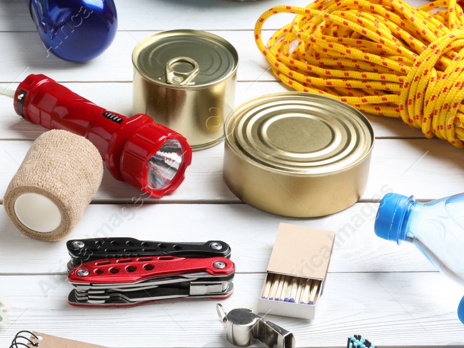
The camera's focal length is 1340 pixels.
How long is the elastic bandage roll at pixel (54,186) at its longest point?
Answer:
about 0.068 m
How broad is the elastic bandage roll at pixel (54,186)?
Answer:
about 0.047 m
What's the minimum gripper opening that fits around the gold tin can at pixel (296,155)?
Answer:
about 0.091 m
